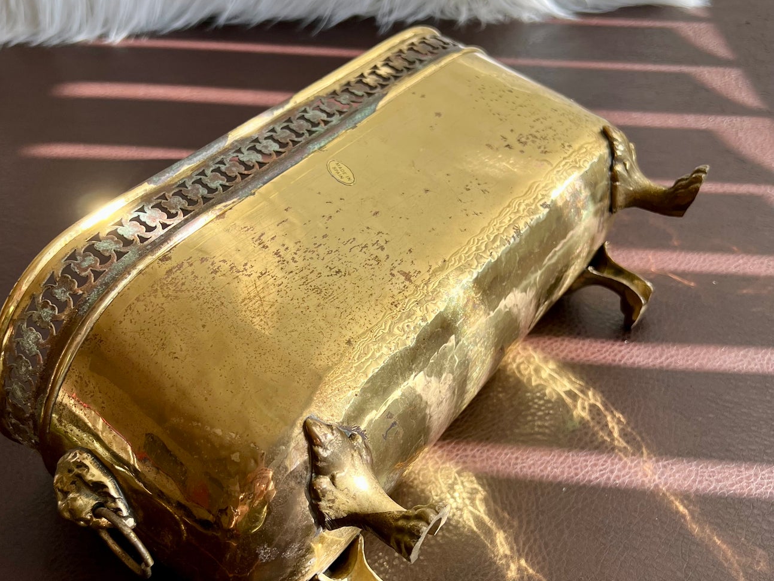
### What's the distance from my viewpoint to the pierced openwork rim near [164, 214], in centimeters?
48.3

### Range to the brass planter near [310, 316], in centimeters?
45.8

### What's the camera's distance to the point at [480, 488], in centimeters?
54.2

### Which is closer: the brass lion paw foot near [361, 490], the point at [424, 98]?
brass lion paw foot near [361, 490]

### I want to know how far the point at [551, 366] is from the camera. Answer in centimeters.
59.2

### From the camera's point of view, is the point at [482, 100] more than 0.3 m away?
yes

